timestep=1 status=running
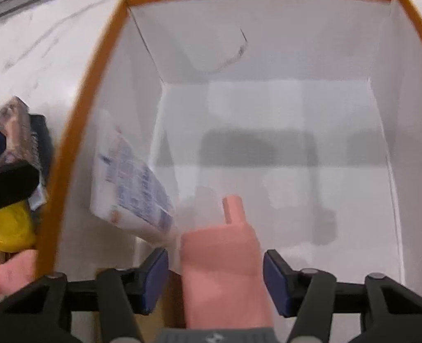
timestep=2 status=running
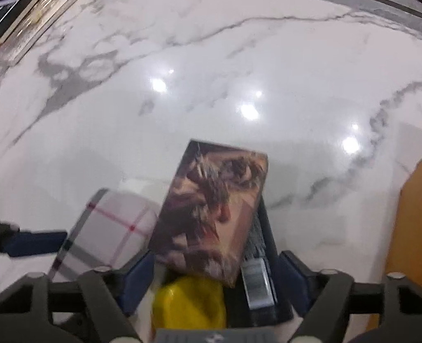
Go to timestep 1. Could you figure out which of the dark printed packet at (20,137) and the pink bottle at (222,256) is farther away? The dark printed packet.
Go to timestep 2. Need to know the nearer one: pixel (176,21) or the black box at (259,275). The black box at (259,275).
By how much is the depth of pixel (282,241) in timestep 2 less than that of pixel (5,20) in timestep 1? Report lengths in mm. 254 millimeters.
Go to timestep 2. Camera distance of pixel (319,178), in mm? ~244 millimeters.
